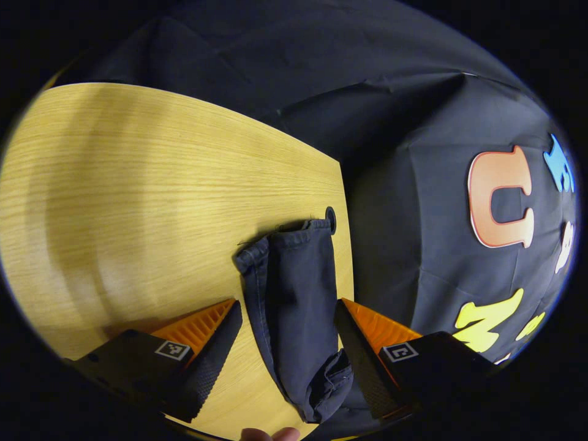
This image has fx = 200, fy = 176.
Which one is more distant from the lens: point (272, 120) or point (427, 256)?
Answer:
point (272, 120)
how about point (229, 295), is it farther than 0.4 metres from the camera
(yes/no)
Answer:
no
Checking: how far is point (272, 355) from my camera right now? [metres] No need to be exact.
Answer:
approximately 0.17 metres
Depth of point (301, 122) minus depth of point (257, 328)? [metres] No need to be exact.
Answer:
approximately 0.30 metres
